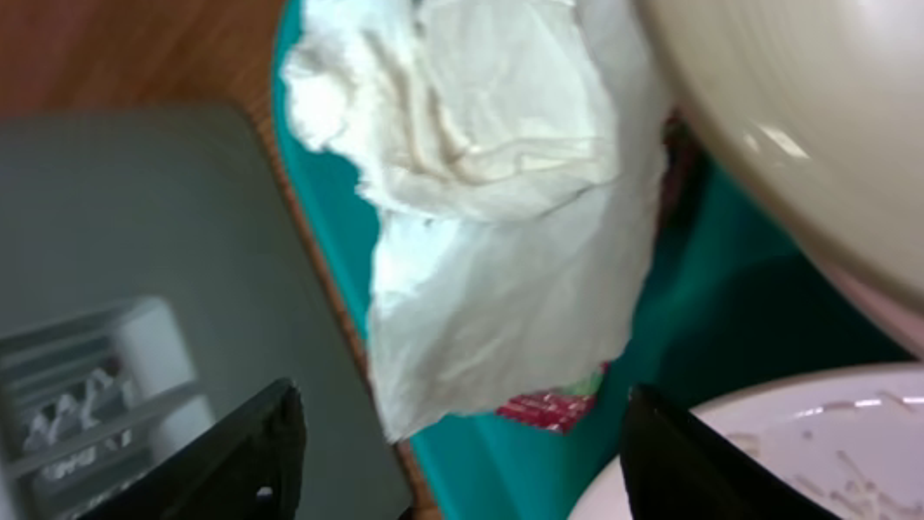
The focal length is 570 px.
Shift needed to aim at the plate near (891,444), excluding any forward motion?
1. left 8 cm, down 1 cm 2. right 8 cm, down 1 cm
2

